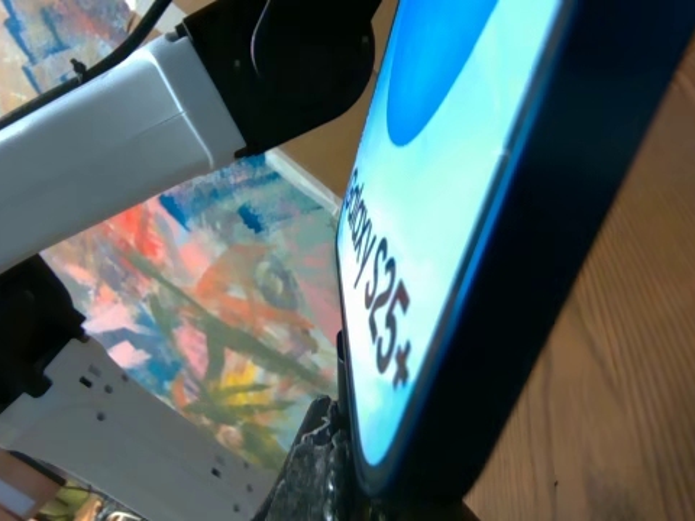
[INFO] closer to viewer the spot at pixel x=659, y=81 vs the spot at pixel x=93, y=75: spot at pixel x=659, y=81
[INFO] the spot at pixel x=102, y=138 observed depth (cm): 19.3
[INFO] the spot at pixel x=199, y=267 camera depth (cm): 99.2
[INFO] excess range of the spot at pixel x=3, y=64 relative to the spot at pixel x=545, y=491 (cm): 42.9
